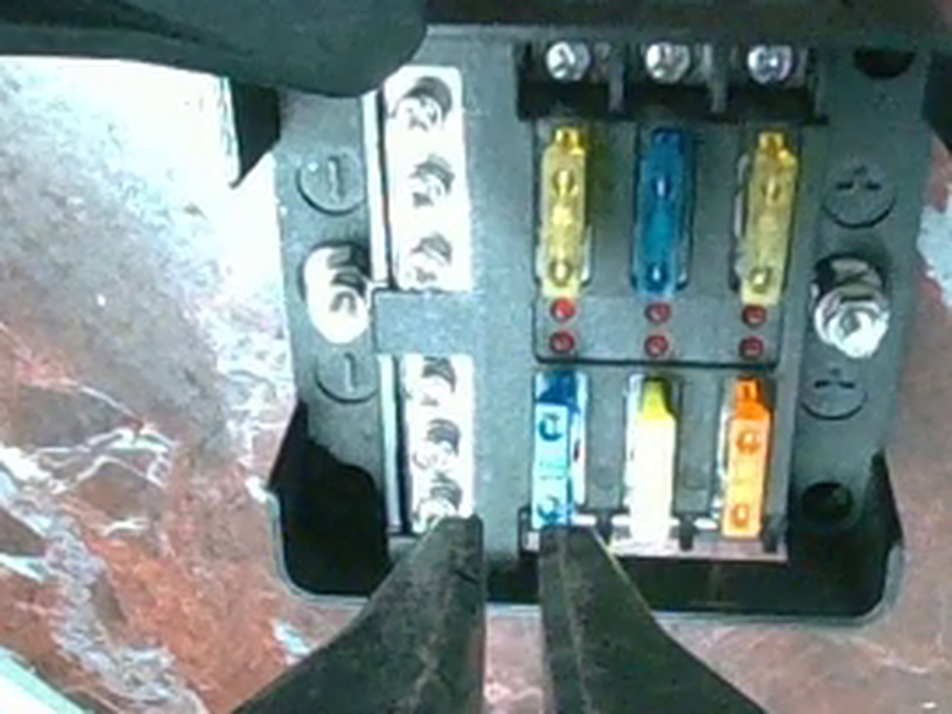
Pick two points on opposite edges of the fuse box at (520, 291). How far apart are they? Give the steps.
True size: about 8.2 cm
Opposite edges: (289, 288), (912, 298)
Size in pixels = sqrt((912 - 289)^2 + (298 - 288)^2) = 623 px
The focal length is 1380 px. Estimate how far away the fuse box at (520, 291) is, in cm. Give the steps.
Depth = focal length * true size / size in pixels = 1380 * 8.2 / 623 = 18.2 cm
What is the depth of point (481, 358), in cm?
18.3
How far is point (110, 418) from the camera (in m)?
0.225
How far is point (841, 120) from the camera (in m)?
0.164
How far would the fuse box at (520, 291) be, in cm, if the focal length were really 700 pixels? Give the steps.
Depth = focal length * true size / size in pixels = 700 * 8.2 / 623 = 9.2 cm
